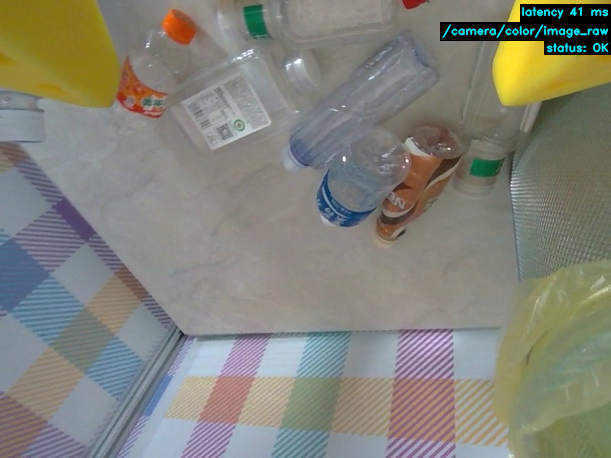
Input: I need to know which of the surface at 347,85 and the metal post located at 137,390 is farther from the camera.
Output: the metal post located at 137,390
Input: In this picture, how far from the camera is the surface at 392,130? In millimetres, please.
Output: 404 millimetres
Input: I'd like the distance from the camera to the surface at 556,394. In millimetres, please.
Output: 169 millimetres
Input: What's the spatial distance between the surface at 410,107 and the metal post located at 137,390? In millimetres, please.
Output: 736 millimetres
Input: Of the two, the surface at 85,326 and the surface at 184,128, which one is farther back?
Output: the surface at 85,326
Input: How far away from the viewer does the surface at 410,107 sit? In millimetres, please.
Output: 386 millimetres
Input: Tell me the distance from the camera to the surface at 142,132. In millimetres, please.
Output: 501 millimetres
